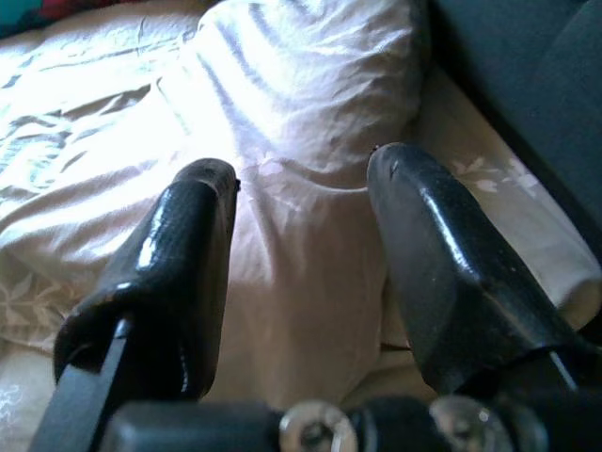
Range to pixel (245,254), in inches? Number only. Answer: 11.0
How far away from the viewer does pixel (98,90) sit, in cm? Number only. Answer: 76.0
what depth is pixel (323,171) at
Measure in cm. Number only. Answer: 31.5
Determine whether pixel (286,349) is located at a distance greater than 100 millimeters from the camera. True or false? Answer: true
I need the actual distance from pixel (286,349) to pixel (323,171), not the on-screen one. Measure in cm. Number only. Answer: 14.3
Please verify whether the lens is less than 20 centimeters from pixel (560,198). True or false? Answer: false
